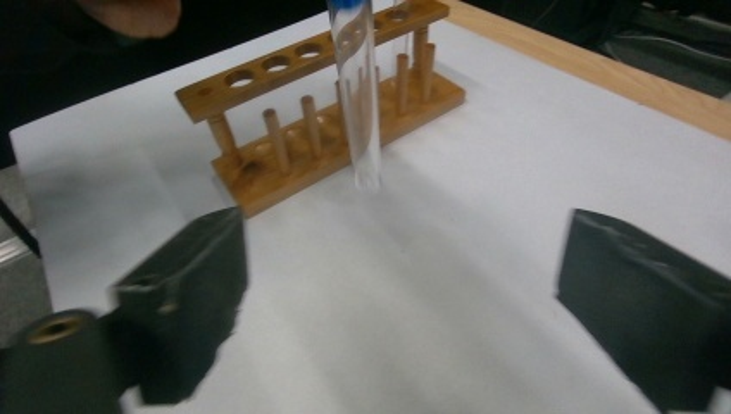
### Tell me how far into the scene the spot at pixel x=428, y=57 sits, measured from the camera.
32.0 centimeters

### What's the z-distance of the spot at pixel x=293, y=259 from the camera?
27.0 centimeters

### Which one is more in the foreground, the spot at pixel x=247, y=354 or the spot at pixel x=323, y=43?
The spot at pixel x=247, y=354

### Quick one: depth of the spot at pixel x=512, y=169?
31.4 centimeters

